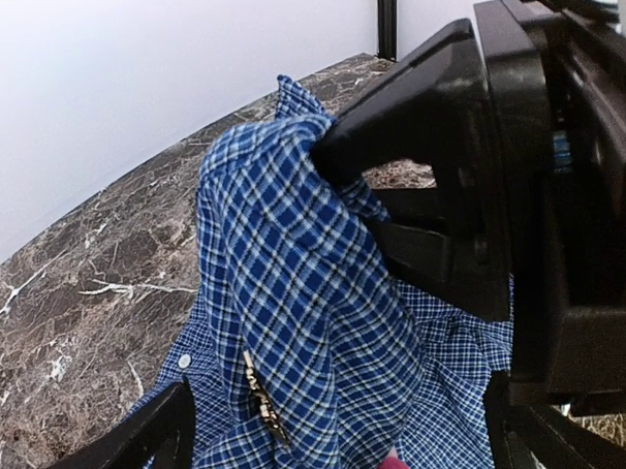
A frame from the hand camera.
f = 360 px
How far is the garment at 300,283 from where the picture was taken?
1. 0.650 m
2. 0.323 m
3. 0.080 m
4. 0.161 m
3
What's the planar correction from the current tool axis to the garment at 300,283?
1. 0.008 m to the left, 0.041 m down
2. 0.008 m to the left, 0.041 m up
2
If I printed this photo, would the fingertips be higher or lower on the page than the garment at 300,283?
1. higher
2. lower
2
